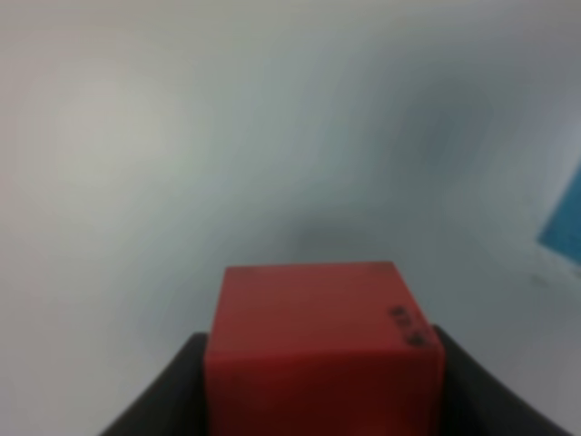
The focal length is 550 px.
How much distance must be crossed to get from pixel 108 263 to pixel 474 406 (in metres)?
0.14

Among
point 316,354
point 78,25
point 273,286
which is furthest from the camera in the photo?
point 78,25

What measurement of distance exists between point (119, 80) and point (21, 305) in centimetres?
8.2

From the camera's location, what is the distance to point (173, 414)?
0.09 meters

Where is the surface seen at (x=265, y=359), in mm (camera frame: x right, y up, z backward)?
(-4, -24, -96)

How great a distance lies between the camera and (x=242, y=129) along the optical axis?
0.599 ft

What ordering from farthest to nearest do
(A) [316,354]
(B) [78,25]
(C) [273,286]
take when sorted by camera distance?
(B) [78,25]
(C) [273,286]
(A) [316,354]

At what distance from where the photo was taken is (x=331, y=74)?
0.598ft

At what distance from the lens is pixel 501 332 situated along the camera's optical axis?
0.658 feet

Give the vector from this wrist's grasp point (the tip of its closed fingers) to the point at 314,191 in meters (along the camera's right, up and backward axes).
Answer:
(0.004, 0.041, -0.068)

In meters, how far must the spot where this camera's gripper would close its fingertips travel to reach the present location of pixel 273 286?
0.02

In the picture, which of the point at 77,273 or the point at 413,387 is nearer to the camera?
the point at 413,387

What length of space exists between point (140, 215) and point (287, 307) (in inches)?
3.51

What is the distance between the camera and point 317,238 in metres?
0.19

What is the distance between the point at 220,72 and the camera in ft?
0.59

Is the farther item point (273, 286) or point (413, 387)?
point (273, 286)

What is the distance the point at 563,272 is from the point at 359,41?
0.361 feet

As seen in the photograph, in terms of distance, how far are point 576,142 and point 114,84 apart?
15.8 cm

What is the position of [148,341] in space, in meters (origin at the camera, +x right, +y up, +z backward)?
(-0.048, -0.042, -0.190)

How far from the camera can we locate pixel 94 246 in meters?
0.18

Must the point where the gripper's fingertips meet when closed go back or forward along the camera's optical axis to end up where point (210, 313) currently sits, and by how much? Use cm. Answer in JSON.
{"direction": "forward", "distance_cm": 7.1}

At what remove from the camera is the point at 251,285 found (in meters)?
0.12

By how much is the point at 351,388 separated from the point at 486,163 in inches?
4.75

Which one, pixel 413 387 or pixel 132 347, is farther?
pixel 132 347

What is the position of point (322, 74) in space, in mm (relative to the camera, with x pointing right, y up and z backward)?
(11, 49, -182)

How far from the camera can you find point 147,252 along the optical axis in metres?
0.19

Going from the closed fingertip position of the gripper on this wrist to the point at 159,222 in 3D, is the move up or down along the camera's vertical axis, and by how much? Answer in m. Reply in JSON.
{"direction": "up", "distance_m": 0.030}
